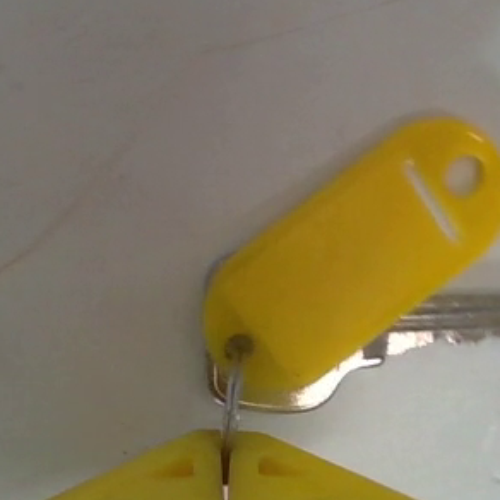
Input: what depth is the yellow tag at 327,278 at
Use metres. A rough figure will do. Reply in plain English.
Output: The z-distance from the camera to the yellow tag at 327,278 is 0.09 m.
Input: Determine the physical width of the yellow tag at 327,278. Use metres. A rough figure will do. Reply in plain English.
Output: A grasp on the yellow tag at 327,278 requires a jaw opening of about 0.02 m.
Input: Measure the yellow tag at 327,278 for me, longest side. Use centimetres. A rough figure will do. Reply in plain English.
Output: End to end, the yellow tag at 327,278 spans about 5 cm.
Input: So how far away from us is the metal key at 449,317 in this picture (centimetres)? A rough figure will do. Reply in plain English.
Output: From the viewpoint of this photo, the metal key at 449,317 is 10 cm away.
